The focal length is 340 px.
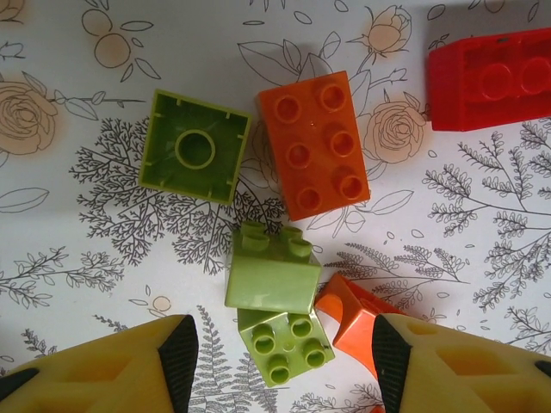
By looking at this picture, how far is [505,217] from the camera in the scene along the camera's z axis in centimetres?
16.0

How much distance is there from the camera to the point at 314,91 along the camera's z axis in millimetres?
115

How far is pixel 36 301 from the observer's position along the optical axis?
13.7 cm

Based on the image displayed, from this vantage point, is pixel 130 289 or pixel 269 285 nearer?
pixel 269 285

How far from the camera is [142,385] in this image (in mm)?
61

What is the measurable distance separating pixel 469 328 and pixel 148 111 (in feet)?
0.60

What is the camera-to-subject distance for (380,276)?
0.517 feet

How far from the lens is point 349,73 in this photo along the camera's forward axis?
0.13m

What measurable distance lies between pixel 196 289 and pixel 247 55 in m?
0.10

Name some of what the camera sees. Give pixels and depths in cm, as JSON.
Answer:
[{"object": "orange brick", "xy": [314, 146], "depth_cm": 11.9}, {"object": "red brick", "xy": [491, 77], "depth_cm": 12.0}, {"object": "orange wedge", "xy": [353, 320], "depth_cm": 12.4}]

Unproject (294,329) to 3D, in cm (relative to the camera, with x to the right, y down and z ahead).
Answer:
(0.7, 4.9, 13.5)

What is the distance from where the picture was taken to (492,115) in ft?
0.41

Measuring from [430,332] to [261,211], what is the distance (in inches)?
3.25

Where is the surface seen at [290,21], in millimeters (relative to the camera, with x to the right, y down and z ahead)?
(5, -70, 127)

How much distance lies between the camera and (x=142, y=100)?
0.12 meters

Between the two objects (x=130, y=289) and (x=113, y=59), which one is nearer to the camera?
(x=113, y=59)

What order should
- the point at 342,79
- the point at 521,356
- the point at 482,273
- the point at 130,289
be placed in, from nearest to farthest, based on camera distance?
the point at 521,356 < the point at 342,79 < the point at 130,289 < the point at 482,273
